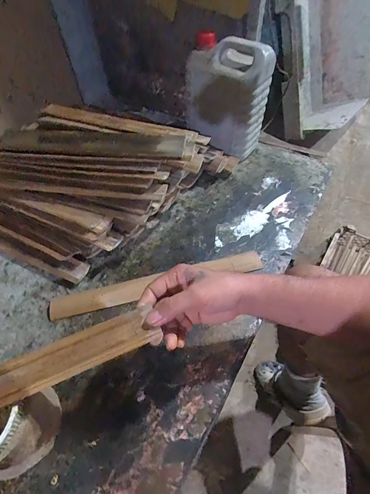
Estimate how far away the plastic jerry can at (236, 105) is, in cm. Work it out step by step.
Edge pixels: (233, 36), (234, 157)
True size: about 28.0 cm
Size in pixels = sqrt((234 - 233)^2 + (157 - 36)^2) = 121 px
Focal length: about 280 px
Distance from the camera = focal length * true size / size in pixels = 280 * 28.0 / 121 = 64.8 cm
